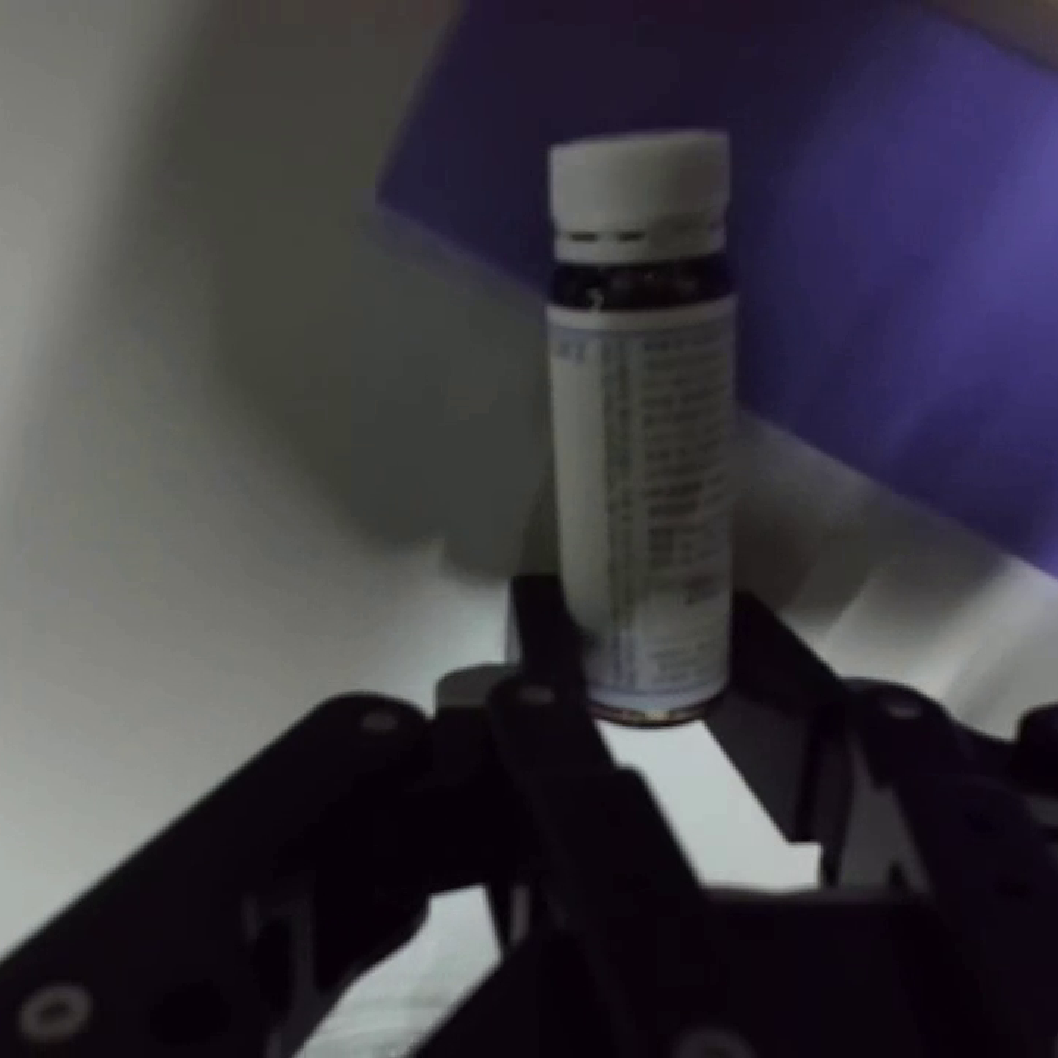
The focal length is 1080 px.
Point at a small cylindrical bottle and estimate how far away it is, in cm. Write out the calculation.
Location: (644, 484)
Endpoints: (640, 134), (640, 725)
Size in the image = 725 - 134 = 591 px
Actual size ≈ 7.8 cm
Depth = focal length · actual size / size in the image = 1080 · 7.8 / 591 = 14.3 cm
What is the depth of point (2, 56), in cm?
14.8
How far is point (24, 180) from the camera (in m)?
0.15
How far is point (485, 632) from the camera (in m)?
0.17
